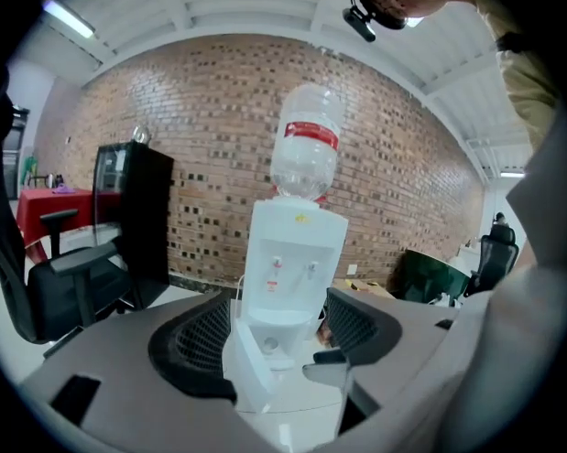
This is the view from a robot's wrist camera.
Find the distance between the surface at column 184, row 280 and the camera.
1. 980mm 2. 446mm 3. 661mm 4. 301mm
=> 1
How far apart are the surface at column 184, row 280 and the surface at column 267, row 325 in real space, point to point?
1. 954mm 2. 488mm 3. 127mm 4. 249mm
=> 1
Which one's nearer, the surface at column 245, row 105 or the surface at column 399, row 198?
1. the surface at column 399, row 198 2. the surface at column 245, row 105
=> 2
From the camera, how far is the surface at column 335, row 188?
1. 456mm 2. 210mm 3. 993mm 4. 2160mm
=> 3
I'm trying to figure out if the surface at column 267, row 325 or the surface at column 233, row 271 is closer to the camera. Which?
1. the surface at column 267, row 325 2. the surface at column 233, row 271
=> 1
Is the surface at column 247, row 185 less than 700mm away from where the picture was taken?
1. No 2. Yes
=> 1
